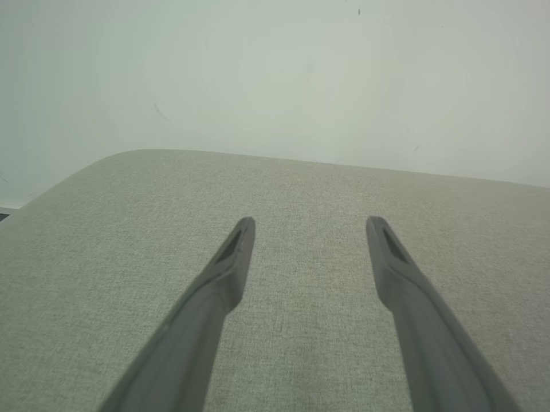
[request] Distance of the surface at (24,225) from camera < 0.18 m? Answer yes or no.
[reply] No.
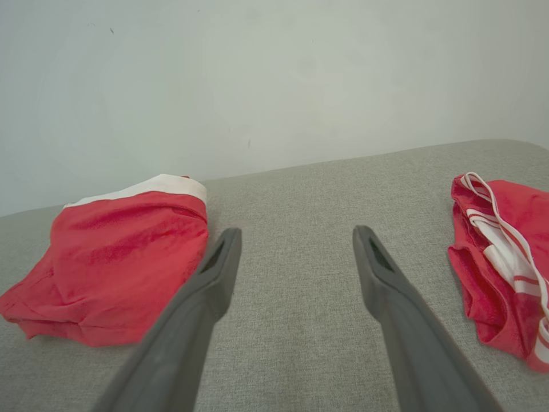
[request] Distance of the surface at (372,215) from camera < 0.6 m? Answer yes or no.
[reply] Yes.
